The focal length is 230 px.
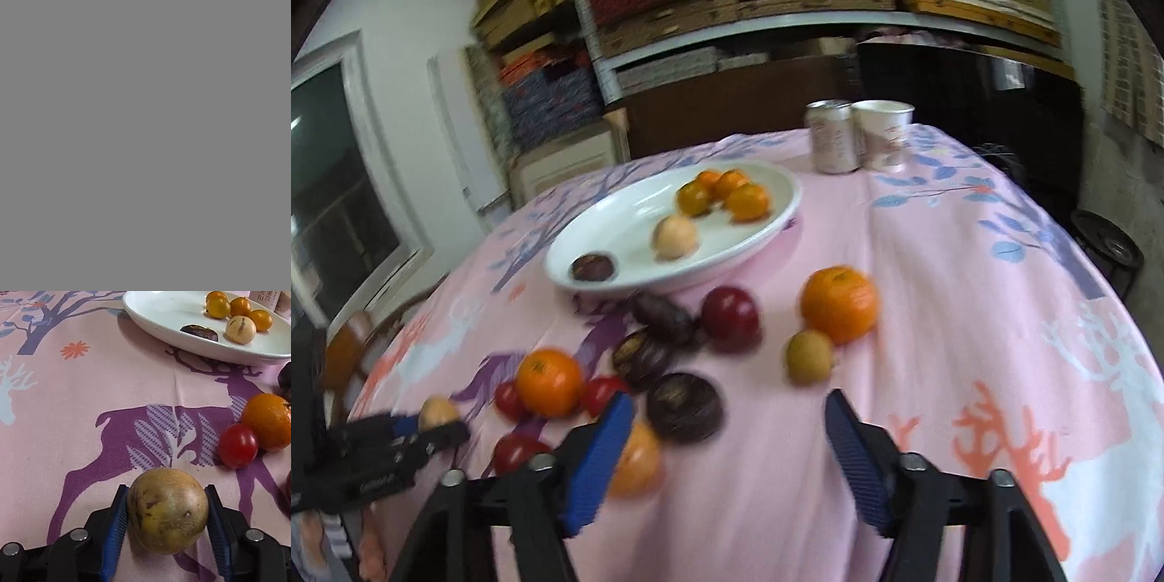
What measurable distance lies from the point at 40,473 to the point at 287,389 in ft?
0.73

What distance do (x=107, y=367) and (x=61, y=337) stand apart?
0.09 meters

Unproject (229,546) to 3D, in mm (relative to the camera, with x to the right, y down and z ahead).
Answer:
(29, 39, 71)

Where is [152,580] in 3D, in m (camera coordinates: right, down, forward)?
(0.002, 0.075, 0.104)

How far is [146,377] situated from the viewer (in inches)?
8.15

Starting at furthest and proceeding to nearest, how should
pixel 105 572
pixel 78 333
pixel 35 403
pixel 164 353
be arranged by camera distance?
pixel 78 333 → pixel 164 353 → pixel 35 403 → pixel 105 572

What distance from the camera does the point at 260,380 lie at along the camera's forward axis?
0.22 meters

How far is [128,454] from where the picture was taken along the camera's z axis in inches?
6.09

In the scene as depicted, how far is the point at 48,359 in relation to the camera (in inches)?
8.59

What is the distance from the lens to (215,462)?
0.511ft

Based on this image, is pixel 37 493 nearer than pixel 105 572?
No

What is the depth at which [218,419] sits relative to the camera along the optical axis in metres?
0.18

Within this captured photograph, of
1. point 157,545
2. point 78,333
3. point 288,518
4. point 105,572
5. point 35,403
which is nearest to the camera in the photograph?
point 105,572

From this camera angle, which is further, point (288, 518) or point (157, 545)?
point (288, 518)

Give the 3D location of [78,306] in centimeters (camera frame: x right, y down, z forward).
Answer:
(-10.8, -20.1, 30.9)

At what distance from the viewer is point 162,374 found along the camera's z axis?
0.696 ft

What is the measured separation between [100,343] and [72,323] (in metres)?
0.07

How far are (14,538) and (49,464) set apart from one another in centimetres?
5.5

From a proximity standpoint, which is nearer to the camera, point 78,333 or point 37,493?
point 37,493

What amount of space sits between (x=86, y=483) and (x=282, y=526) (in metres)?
0.13

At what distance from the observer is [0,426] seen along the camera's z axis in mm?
159

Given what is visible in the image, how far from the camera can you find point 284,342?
272 millimetres
